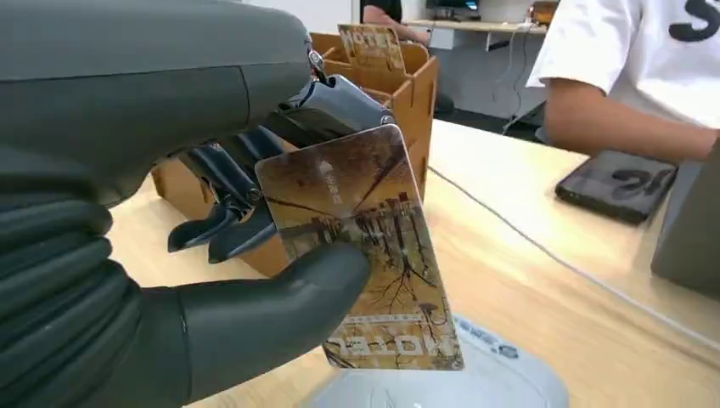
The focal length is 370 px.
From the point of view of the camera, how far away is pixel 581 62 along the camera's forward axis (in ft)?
1.617

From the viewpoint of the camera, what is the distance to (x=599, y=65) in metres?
0.486

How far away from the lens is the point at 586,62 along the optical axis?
49.0cm

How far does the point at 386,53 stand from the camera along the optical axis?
0.264 meters

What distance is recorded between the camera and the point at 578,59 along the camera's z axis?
0.495 metres

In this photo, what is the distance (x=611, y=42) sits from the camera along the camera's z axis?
0.484 meters

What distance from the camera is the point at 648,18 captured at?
1.559ft

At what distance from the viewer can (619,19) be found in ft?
1.564
